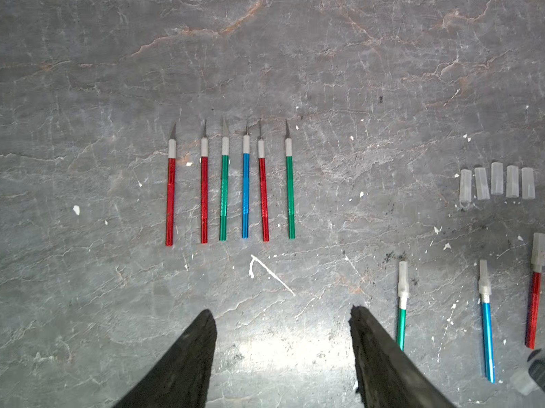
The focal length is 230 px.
The spot at pixel (112, 376) is how far from the spot at pixel (508, 136)?
Options: 30.5 centimeters | 16.2 centimeters | 8.7 centimeters | 57.2 centimeters
57.2 centimeters
Report the depth value at the spot at pixel (395, 355).
Options: 6.8 centimeters | 11.3 centimeters
6.8 centimeters
Estimate depth: the spot at pixel (164, 164).
Options: 13.4 centimeters | 27.3 centimeters
27.3 centimeters
What distance is the spot at pixel (112, 376) from the camera at?
Options: 13.4 centimeters | 3.4 centimeters | 26.5 centimeters | 6.8 centimeters
26.5 centimeters
How far into the scene is the spot at pixel (508, 136), counting from the camera?
Options: 30.2 centimeters | 16.0 centimeters | 108.1 centimeters | 57.2 centimeters
30.2 centimeters
Would you say the spot at pixel (288, 384) sits under 43 centimeters away from the camera?
Options: No | Yes
Yes
Using depth, how far is the spot at pixel (321, 204) from the spot at pixel (164, 164)?
Options: 19.1 centimeters | 58.2 centimeters | 33.4 centimeters | 101.4 centimeters
19.1 centimeters
